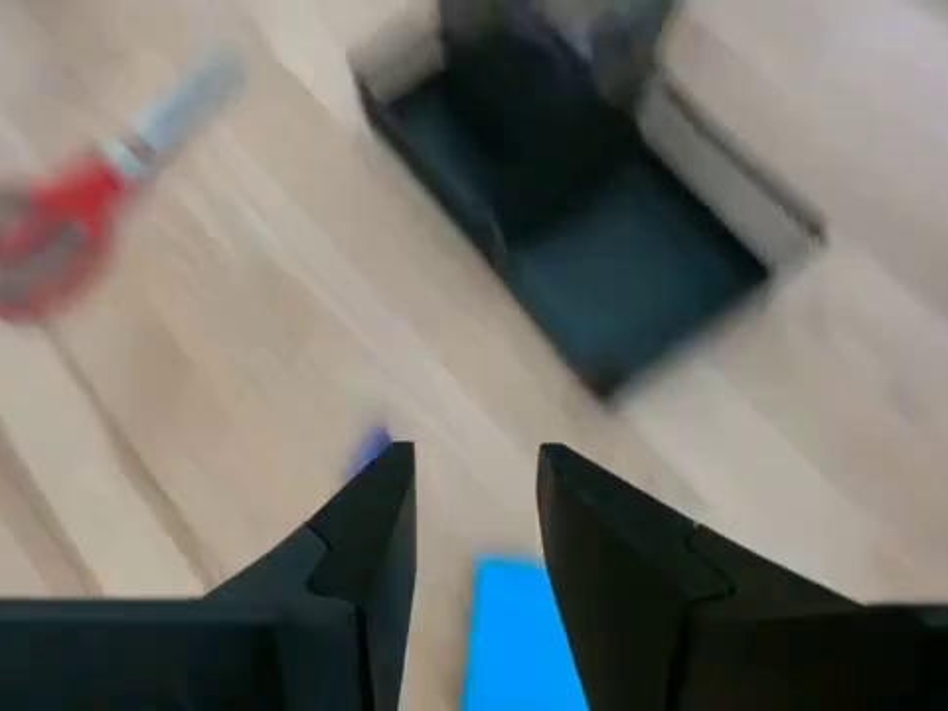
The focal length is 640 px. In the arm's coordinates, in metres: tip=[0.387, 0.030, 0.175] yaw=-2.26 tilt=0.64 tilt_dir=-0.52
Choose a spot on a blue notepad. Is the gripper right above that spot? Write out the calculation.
Blue notepad: at (520, 674)
Going straight down, the gripper lands at: (486, 507)
Error right in the picture ≈ 0.012 m
Error up in the picture ≈ -0.068 m
Picture right, in the arm's axes = (cos(yaw), sin(yaw)) = (cos(-2.26), sin(-2.26)) = (-0.636, -0.772)
Picture up, in the arm's axes = (-sin(yaw), cos(yaw)) = (0.772, -0.636)
Move = error right · picture right + error up · picture up = 0.012 · (-0.636, -0.772) + (-0.068) · (0.772, -0.636) = (-0.060, 0.034) m
Goal = tip + move = (0.387, 0.030) + (-0.060, 0.034) = (0.327, 0.064) m
Length of the move = √((-0.060)² + 0.034²) = 0.069 m
Lined up (within 0.02 m)? 0.069 ≥ 0.02, so no
